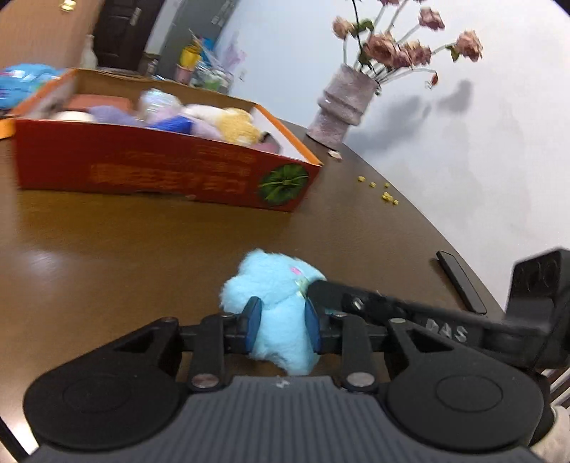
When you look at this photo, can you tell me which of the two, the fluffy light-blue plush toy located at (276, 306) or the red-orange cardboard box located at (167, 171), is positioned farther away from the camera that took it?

The red-orange cardboard box is further away.

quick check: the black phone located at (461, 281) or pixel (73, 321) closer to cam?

pixel (73, 321)

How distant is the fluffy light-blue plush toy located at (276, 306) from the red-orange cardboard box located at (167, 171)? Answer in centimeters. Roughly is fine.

~16 centimeters

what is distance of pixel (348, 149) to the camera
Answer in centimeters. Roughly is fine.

Pixel (348, 149) sits about 84 centimeters away.

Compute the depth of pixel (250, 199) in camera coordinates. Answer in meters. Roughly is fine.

The depth is 0.28 meters.

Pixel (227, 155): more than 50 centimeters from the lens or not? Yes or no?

No.

